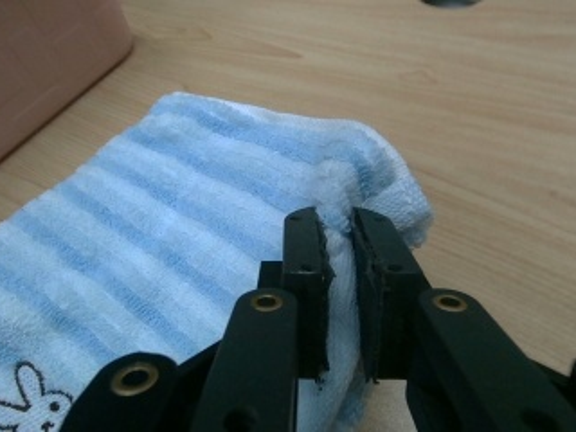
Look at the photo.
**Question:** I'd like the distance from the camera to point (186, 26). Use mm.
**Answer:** 286mm.

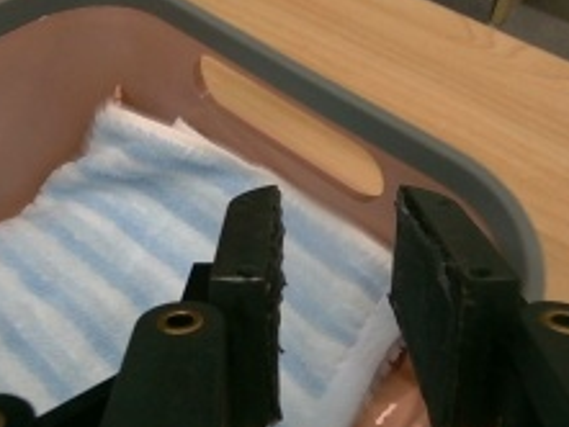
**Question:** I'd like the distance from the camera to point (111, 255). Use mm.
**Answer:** 205mm.

